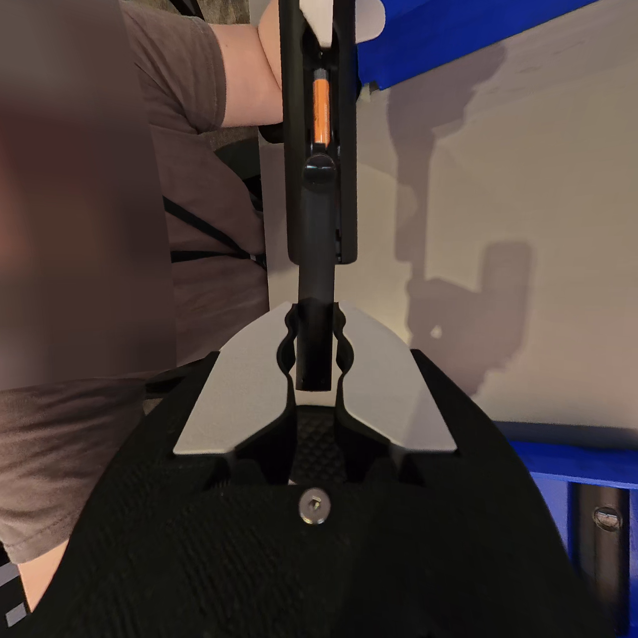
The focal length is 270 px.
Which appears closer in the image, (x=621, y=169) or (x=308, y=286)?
(x=308, y=286)

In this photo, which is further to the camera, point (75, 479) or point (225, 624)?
point (75, 479)

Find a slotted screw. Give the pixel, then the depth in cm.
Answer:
[607, 517], 26.9 cm

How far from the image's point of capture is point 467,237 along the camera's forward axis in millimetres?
347

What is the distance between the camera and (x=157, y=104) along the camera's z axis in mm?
327

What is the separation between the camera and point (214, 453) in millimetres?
63

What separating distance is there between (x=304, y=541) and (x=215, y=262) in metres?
0.40

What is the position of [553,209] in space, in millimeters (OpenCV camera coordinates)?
(271, -127, 310)

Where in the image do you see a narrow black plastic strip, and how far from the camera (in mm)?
(315, 345), 145 mm

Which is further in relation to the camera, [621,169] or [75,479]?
[621,169]

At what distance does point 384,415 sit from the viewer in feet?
0.24

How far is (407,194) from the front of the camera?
1.237ft

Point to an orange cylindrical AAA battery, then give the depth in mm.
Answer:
[321,107], 145 mm

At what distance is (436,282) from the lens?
363 mm

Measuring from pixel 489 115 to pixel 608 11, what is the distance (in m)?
0.13

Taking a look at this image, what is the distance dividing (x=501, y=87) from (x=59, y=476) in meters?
0.63

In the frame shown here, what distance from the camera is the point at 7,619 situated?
392mm

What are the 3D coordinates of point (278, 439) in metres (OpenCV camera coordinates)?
(-0.011, 0.032, 0.071)

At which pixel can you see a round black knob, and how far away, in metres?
[319, 170], 0.130 metres

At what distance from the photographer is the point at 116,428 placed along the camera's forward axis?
0.919ft

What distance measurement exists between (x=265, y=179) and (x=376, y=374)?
490 millimetres
